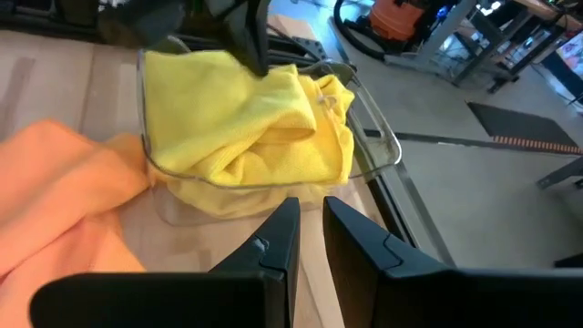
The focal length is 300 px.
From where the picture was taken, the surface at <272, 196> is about thirty centimetres away.
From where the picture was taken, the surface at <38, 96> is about thirty-two centimetres away.
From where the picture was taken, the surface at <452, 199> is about one hundred eighty-three centimetres away.
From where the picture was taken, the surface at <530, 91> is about three hundred fifty-three centimetres away.
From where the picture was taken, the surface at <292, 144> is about twenty-six centimetres away.
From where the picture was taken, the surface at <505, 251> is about one hundred seventy-three centimetres away.
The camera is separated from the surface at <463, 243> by one hundred sixty-four centimetres.
